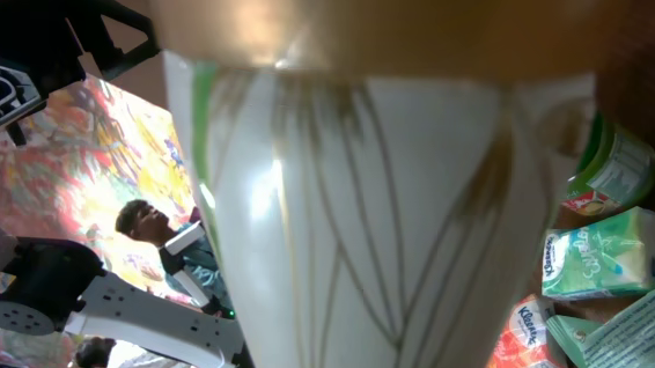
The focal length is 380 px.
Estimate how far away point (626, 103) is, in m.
0.307
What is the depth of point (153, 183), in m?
2.036
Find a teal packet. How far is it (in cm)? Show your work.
Position in the image: (606, 257)
Edges: (599, 222), (607, 296)
Apparent span = √((607 - 599)² + (296 - 222)²) = 74 px
Physical span ≈ 4.7 cm
Depth = focal length × physical span / apparent span = 380 × 4.7 / 74 = 24.1 cm
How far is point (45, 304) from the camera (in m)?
0.393
